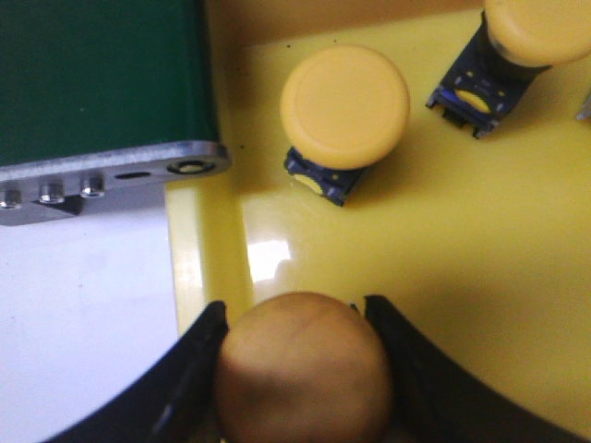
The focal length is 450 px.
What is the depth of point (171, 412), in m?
0.069
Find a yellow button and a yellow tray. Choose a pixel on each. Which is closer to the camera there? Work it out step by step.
Yellow button: pixel (345, 105), depth ≈ 13.3 cm
Yellow tray: pixel (464, 228), depth ≈ 20.2 cm
Comparison: 13.3 < 20.2
Answer: yellow button
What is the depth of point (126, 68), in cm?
14.7
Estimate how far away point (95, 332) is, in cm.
20.5
